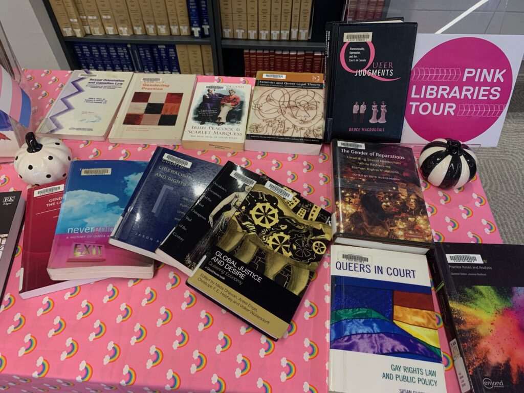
I want to know how far the red library book located at (41,242) is from the camera.
A: 132.0cm
B: 225.2cm
C: 77.3cm
D: 45.3cm
C: 77.3cm
Is the black and white striped pumpkin located at (448,162) less than 60cm away from where the picture was taken?
A: No
B: Yes
A: No
Measure the straight-line distance from the red library book located at (41,242) to the blue library book located at (161,199).
A: 37.6cm
B: 20.4cm
B: 20.4cm
Where along the depth axis is the hardcover book located at (264,256), counting from the camera?
A: 74.2cm
B: 247.4cm
C: 135.5cm
D: 40.6cm
A: 74.2cm
Work out how far the blue library book located at (161,199) is from the camera's viewpoint.
A: 26.4cm
B: 45.7cm
C: 78.8cm
C: 78.8cm
What's the camera's distance to the book with white cover located at (86,105)?
A: 332.4cm
B: 96.6cm
C: 179.2cm
B: 96.6cm
Checking: how far is pixel (87,318) from my camera right now?
A: 72.3cm
B: 36.5cm
C: 143.3cm
A: 72.3cm
